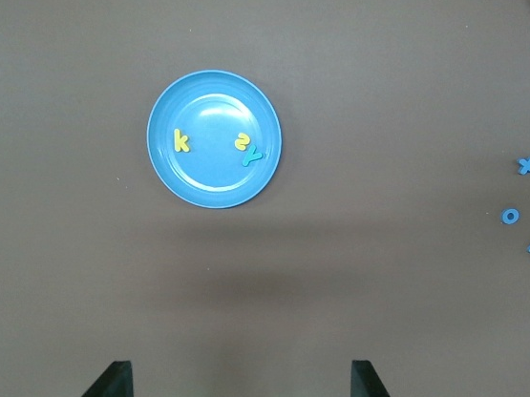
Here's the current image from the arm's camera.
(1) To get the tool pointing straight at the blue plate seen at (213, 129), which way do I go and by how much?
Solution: left by 0.070 metres; up by 0.176 metres
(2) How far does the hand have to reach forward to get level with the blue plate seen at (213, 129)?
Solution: 0.407 metres
